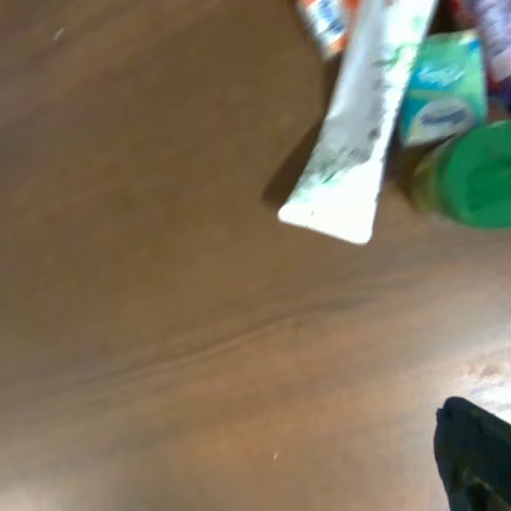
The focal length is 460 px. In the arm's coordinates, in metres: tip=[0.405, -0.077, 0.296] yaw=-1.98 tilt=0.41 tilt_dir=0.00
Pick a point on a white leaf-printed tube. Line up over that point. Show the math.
White leaf-printed tube: pixel (331, 205)
Spot straight below the gripper: (266, 275)
Gap right in the image ≈ 0.051 m
Gap up in the image ≈ 0.059 m
Image right, in the arm's axes = (cos(yaw), sin(yaw)) = (cos(-1.98), sin(-1.98)) = (-0.398, -0.917)
Image up, in the arm's axes = (-sin(yaw), cos(yaw)) = (0.917, -0.398)
Move = gap right × image right + gap up × image up = 0.051 × (-0.398, -0.917) + 0.059 × (0.917, -0.398) = (0.034, -0.070) m
Target = tip + move = (0.405, -0.077) + (0.034, -0.070) = (0.439, -0.147) m
Length of the move = √(0.034² + (-0.070)²) = 0.078 m
Already lined up (within 0.02 m)? 0.078 ≥ 0.02, so no
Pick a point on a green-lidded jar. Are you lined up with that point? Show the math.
Green-lidded jar: pixel (486, 179)
Spot straight below the gripper: (266, 275)
Gap right in the image ≈ 0.139 m
Gap up in the image ≈ 0.071 m
Image right, in the arm's axes = (cos(yaw), sin(yaw)) = (cos(-1.98), sin(-1.98)) = (-0.398, -0.917)
Image up, in the arm's axes = (-sin(yaw), cos(yaw)) = (0.917, -0.398)
Move = gap right × image right + gap up × image up = 0.139 × (-0.398, -0.917) + 0.071 × (0.917, -0.398) = (0.010, -0.156) m
Target = tip + move = (0.405, -0.077) + (0.010, -0.156) = (0.415, -0.233) m
Length of the move = √(0.010² + (-0.156)²) = 0.156 m
Lined up (within 0.02 m)? 0.156 ≥ 0.02, so no
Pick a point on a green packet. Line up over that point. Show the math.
Green packet: pixel (444, 104)
Spot straight below the gripper: (266, 275)
Gap right in the image ≈ 0.130 m
Gap up in the image ≈ 0.132 m
Image right, in the arm's axes = (cos(yaw), sin(yaw)) = (cos(-1.98), sin(-1.98)) = (-0.398, -0.917)
Image up, in the arm's axes = (-sin(yaw), cos(yaw)) = (0.917, -0.398)
Move = gap right × image right + gap up × image up = 0.130 × (-0.398, -0.917) + 0.132 × (0.917, -0.398) = (0.069, -0.172) m
Target = tip + move = (0.405, -0.077) + (0.069, -0.172) = (0.474, -0.249) m
Length of the move = √(0.069² + (-0.172)²) = 0.185 m
Already lined up (within 0.02 m)? 0.185 ≥ 0.02, so no
